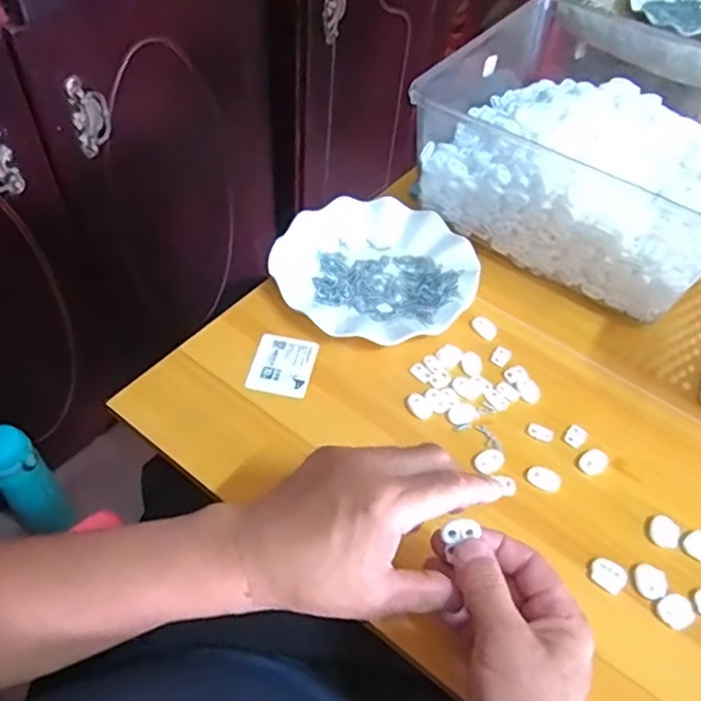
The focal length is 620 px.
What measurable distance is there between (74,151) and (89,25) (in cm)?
13.1

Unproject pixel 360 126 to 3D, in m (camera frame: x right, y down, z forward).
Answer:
(0.016, -0.370, 1.030)

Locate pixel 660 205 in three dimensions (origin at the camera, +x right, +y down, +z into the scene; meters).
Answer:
(0.266, -0.124, 0.536)

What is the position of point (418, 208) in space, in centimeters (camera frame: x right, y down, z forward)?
(6.9, -14.5, 63.8)

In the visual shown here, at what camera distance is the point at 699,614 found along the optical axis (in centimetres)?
41.1

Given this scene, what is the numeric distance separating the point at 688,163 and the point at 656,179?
0.047 meters

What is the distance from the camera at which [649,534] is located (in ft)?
1.466

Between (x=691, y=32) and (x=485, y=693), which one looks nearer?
(x=485, y=693)

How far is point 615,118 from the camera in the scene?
0.599m

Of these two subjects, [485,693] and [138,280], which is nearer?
[485,693]

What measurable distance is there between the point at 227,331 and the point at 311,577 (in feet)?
0.888

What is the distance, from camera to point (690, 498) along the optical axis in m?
0.464

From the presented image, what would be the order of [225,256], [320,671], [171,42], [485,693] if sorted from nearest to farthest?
[485,693]
[320,671]
[171,42]
[225,256]

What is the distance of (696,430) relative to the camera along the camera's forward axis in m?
0.506

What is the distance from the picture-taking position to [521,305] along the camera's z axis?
0.587 meters

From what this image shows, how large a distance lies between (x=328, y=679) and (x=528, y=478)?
0.658 ft

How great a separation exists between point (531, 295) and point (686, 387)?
15.5cm

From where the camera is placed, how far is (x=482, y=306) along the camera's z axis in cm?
57.8

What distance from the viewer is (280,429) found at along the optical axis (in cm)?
48.9

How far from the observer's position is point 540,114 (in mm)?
590

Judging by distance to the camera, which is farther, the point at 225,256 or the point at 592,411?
the point at 225,256

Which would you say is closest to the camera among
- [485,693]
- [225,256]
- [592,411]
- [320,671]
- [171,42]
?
[485,693]

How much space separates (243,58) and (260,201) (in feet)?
0.693
